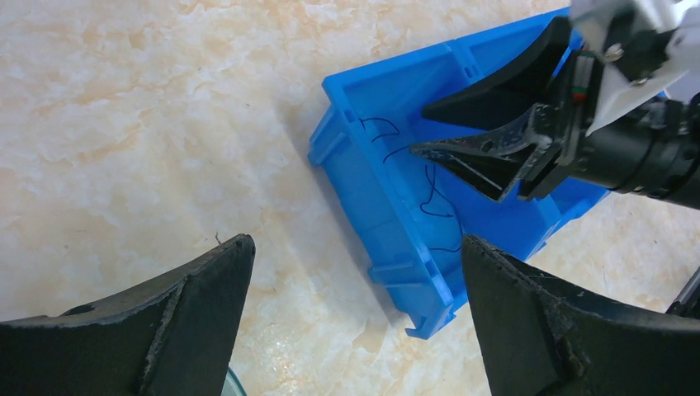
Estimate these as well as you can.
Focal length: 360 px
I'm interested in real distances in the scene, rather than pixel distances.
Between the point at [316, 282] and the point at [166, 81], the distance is 25 cm.
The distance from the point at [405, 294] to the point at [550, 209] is 16 cm.
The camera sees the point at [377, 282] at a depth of 37 cm.
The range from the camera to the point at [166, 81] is 35 cm.
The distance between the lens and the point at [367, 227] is 35 cm.
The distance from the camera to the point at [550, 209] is 34 cm.
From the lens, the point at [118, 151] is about 32 cm away.
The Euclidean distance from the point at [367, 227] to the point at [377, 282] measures 6 cm.
